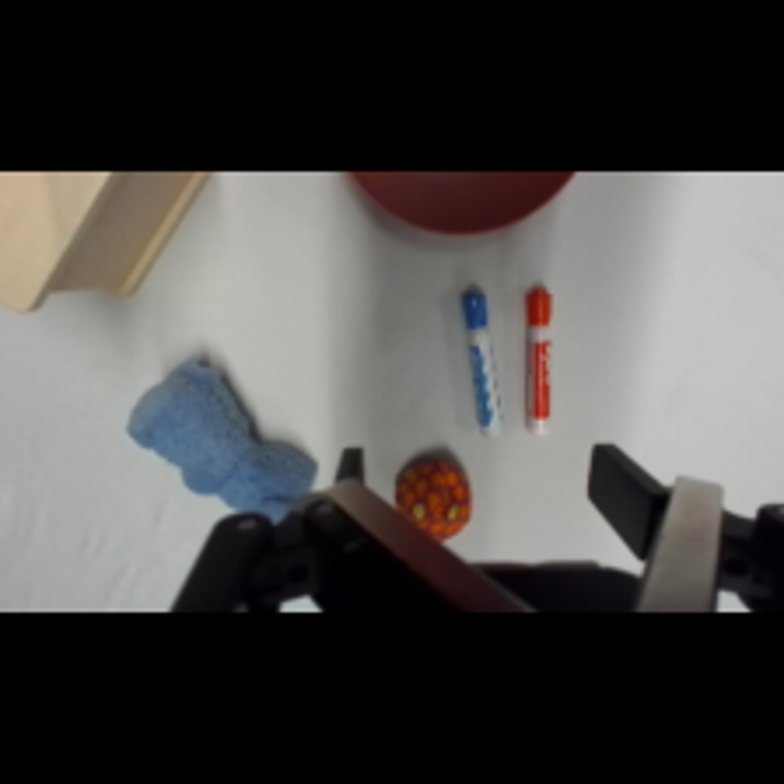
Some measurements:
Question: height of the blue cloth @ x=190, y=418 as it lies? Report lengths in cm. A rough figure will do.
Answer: Approximately 7 cm

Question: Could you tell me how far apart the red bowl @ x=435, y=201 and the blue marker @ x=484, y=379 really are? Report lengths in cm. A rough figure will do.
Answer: Approximately 14 cm

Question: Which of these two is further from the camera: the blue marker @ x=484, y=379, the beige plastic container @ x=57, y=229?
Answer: The blue marker

